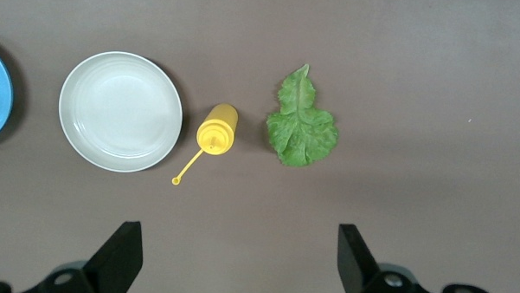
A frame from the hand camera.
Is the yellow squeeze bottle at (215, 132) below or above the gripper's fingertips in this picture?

Above

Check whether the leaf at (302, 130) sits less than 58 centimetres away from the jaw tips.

Yep

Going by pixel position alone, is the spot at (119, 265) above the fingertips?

Nope

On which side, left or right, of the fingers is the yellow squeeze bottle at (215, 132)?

Left

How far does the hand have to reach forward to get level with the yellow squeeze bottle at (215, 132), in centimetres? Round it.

Roughly 26 centimetres

